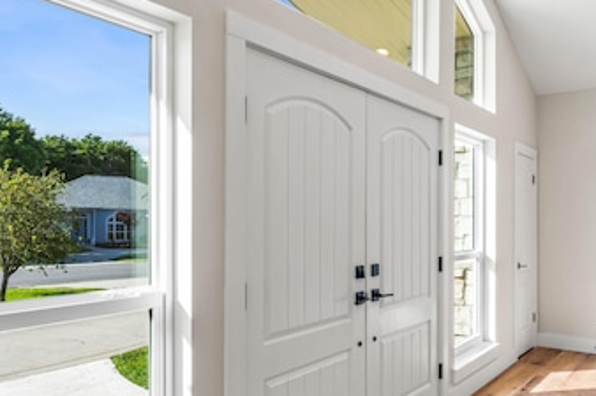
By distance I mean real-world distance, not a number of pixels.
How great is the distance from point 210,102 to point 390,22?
169 cm

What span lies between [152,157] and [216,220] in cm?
31

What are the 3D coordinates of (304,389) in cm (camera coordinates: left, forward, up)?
(-3, 240, -87)

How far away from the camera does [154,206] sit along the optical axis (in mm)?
1926

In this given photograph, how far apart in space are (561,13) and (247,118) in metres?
3.31

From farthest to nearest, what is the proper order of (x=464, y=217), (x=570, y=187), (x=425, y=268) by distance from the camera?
(x=570, y=187) → (x=464, y=217) → (x=425, y=268)

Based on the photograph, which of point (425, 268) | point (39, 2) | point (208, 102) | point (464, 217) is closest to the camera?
point (39, 2)

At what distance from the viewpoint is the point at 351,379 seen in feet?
8.80

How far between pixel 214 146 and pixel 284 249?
58cm

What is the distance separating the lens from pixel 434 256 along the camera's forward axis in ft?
11.2

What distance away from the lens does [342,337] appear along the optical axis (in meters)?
2.62

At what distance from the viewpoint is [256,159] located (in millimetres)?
2178

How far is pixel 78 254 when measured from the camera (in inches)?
68.0

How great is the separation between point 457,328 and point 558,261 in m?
1.71

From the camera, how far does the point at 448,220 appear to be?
3.51 m

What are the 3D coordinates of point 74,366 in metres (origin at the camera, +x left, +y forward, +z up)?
(0.69, 1.72, -0.53)

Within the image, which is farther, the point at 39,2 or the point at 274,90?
the point at 274,90

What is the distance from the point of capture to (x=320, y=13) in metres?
2.67

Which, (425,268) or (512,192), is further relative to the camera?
(512,192)

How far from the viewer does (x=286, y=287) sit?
7.61 ft

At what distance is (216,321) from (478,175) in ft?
10.0

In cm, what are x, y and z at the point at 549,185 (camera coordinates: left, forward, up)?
(-253, 521, 12)

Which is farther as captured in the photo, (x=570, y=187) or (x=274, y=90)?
(x=570, y=187)
